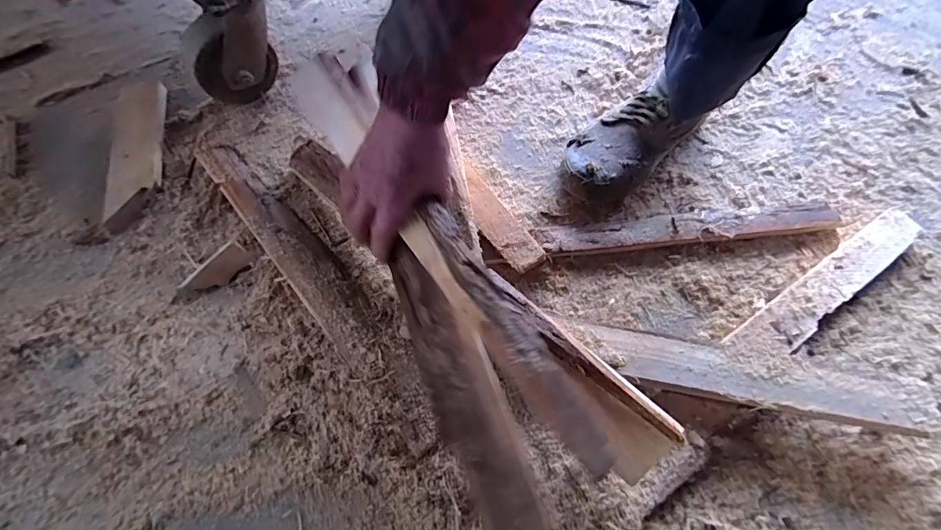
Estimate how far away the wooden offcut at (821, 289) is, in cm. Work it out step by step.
Endpoints: (753, 349), (913, 220)
Actual span ≈ 23.0 cm
Span in pixels = sqrt((913 - 753)^2 + (349 - 220)^2) = 206 px
Focal length ≈ 440 px
Depth = focal length * actual span / span in pixels = 440 * 23.0 / 206 = 49.1 cm
